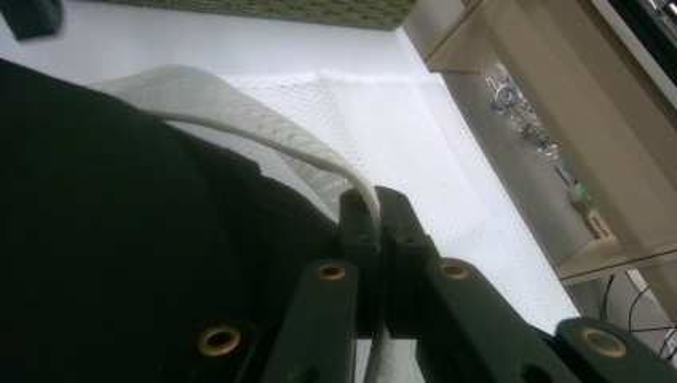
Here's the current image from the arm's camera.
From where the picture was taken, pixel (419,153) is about 36 centimeters away.
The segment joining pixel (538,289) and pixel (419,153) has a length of 19 centimeters.
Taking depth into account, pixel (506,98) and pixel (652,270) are 102 centimeters apart.
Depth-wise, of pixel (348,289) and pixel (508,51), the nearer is pixel (348,289).
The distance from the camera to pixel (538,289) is 35 centimeters.
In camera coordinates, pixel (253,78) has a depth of 30 centimeters.
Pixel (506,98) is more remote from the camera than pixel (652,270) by 49 centimeters.
